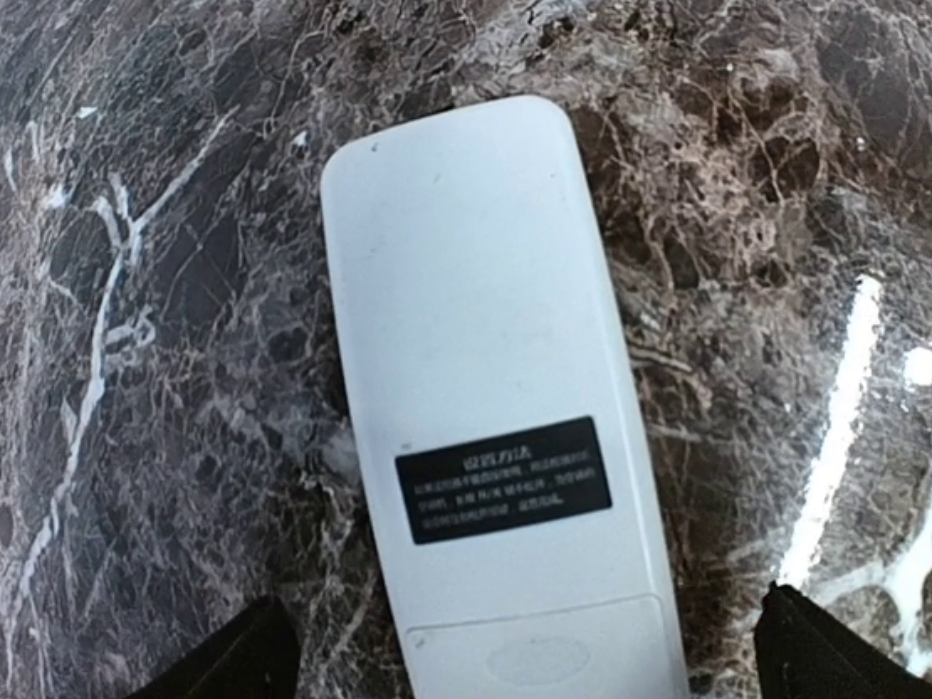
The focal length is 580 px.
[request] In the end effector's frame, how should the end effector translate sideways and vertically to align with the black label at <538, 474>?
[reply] right by 0.1 cm and up by 2.3 cm
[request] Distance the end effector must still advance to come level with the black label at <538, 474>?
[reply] about 1.7 cm
